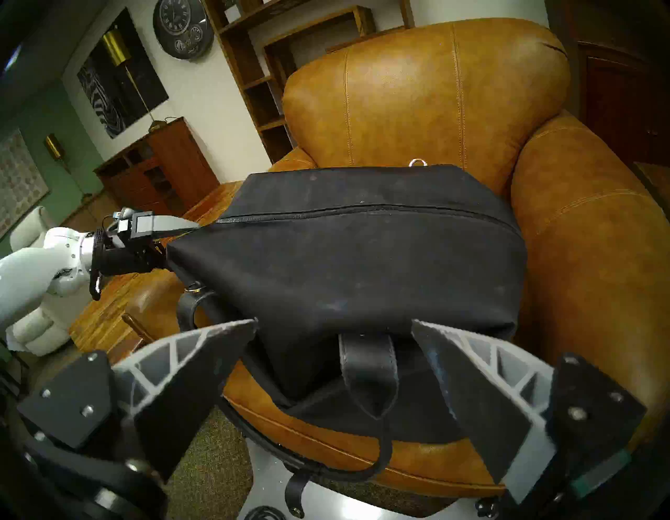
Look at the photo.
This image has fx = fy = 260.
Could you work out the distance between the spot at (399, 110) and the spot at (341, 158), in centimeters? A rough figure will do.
20 centimeters
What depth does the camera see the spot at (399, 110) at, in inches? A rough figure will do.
23 inches
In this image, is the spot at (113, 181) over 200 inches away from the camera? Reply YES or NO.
NO
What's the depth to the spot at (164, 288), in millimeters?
480 millimeters
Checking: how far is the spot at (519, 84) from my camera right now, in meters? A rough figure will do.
0.48 meters
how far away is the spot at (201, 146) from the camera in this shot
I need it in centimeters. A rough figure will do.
237 centimeters
